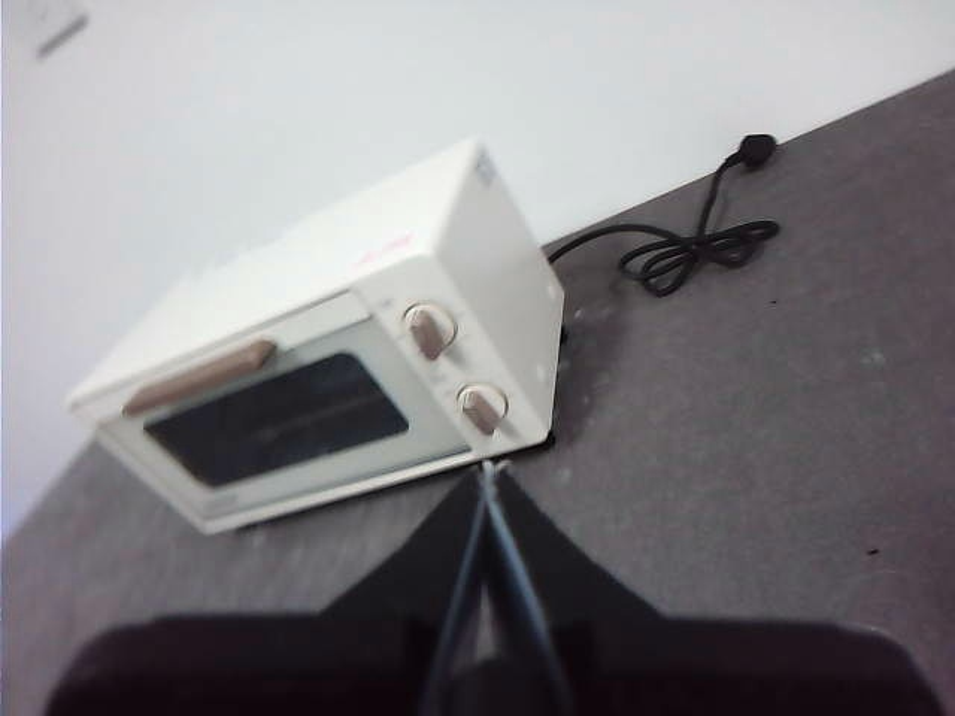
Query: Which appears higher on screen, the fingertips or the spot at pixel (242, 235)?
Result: The spot at pixel (242, 235)
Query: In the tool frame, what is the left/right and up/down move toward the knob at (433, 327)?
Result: Left 3.6 cm, down 7.1 cm
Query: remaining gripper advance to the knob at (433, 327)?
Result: ~30.5 cm
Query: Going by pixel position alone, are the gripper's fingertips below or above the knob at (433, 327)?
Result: Below
